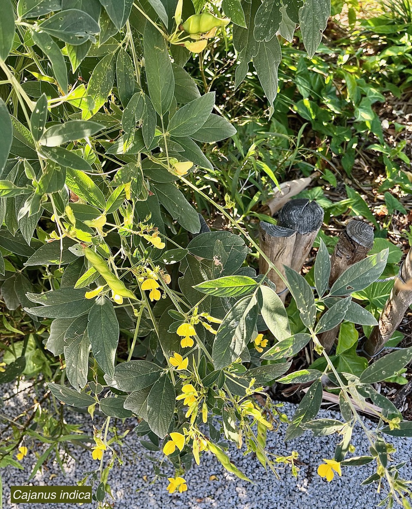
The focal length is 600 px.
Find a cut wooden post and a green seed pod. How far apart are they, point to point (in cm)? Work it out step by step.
Cut wooden post: pixel (345, 259), depth ≈ 99.3 cm
Green seed pod: pixel (108, 274), depth ≈ 53.3 cm
Offset across the image ≈ 31.8 cm
Depth offset = 99.3 - 53.3 = 46.0 cm
Distance = sqrt(offset across the image^2 + depth offset^2) = sqrt(31.8^2 + 46.0^2) = 55.9 cm
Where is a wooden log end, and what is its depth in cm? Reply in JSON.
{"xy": [301, 215], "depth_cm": 92.7}
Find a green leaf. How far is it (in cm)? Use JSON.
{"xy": [158, 70], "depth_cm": 54.5}
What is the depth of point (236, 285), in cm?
55.6
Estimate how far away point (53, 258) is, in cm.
68.5
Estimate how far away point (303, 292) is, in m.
0.532
